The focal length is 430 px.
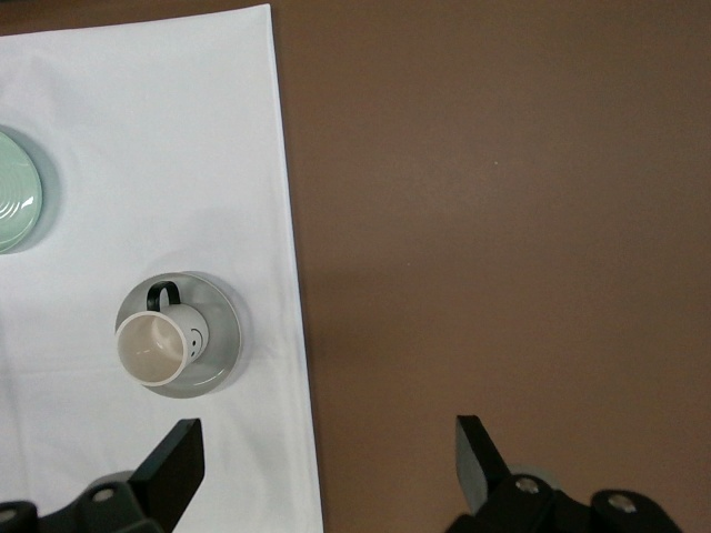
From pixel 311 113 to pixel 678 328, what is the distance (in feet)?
1.871

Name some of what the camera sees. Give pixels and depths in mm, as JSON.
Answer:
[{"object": "mug", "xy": [150, 347], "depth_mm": 575}]

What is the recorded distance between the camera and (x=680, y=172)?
55.2cm

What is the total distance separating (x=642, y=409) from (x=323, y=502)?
1.539ft

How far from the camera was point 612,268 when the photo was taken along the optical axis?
0.570 metres

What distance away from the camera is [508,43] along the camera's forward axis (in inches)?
21.72

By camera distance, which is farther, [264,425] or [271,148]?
[264,425]

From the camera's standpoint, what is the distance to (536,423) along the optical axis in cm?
59.7

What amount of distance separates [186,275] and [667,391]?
0.683 meters

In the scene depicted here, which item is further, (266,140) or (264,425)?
(264,425)

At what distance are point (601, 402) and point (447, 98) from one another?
0.464 meters

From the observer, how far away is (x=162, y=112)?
59.0cm

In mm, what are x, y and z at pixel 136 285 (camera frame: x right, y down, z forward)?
(-322, 26, 619)

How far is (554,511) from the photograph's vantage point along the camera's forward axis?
0.097 m

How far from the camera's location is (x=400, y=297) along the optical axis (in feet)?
1.950

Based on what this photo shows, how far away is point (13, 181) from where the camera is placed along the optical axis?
600 millimetres

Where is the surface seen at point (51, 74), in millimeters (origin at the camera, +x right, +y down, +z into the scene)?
(-428, -270, 595)
